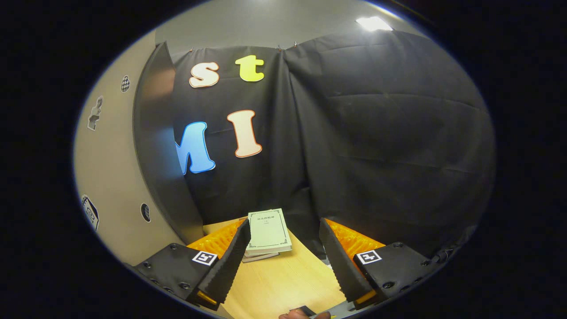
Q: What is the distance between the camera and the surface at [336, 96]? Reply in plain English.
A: Measured from the camera, the surface at [336, 96] is 25.5 inches away.
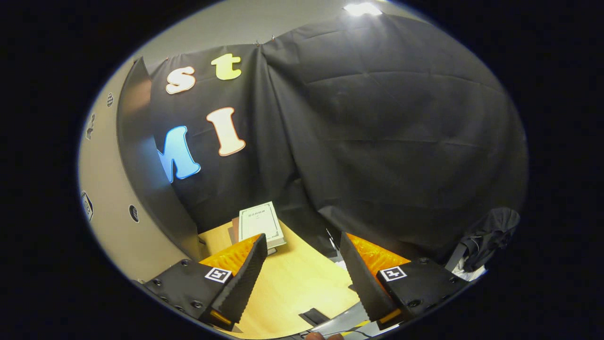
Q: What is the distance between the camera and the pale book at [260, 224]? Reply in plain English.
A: Measured from the camera, the pale book at [260, 224] is 21.0 inches away.
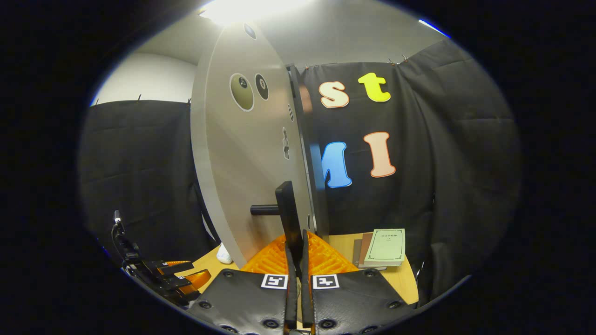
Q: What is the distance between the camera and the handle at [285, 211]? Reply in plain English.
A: Measured from the camera, the handle at [285, 211] is 4.0 inches away.
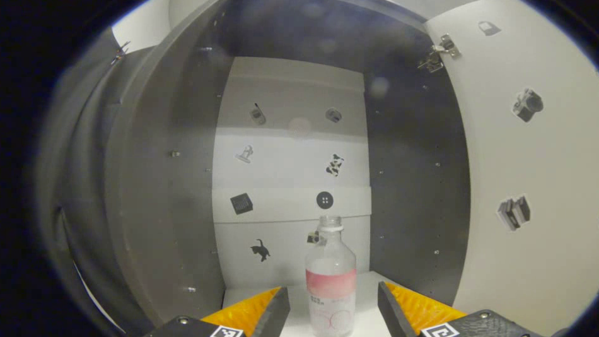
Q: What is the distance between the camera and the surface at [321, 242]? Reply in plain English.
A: Measured from the camera, the surface at [321, 242] is 8.7 inches away.
